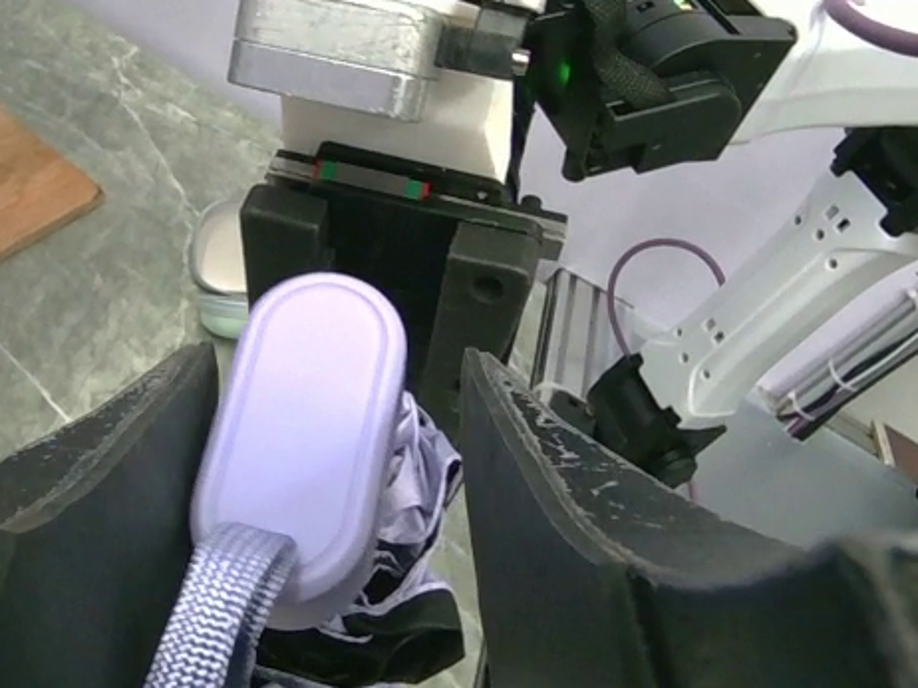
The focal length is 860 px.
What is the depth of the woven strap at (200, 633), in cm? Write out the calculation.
Actual span ≈ 1.1 cm
Edge pixels: (168, 622), (253, 651)
Span in the image = √((253 - 168)² + (651 - 622)²) = 90 px
Depth = focal length · actual span / span in the image = 860 · 1.1 / 90 = 10.5 cm
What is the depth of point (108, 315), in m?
0.619
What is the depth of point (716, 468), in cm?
80.9
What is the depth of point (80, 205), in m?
0.669
